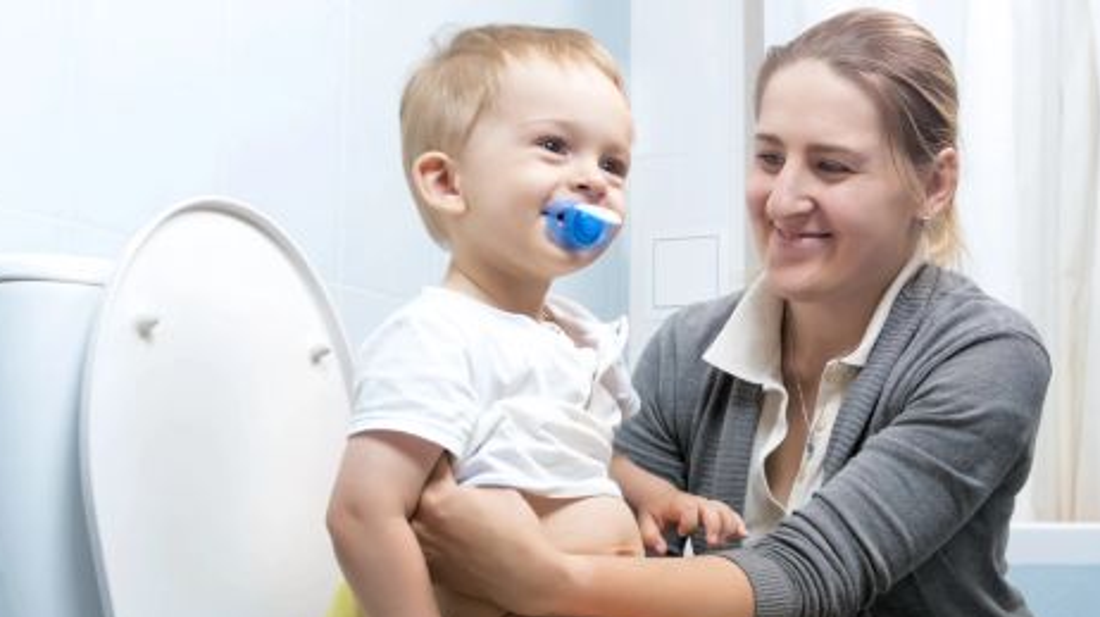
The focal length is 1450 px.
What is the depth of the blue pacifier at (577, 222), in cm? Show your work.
Edges: (545, 226), (621, 226)
Physical size ≈ 5.1 cm
Size in the image = 621 − 545 = 76 px
Distance = focal length × physical size / size in the image = 1450 × 5.1 / 76 = 97.3 cm
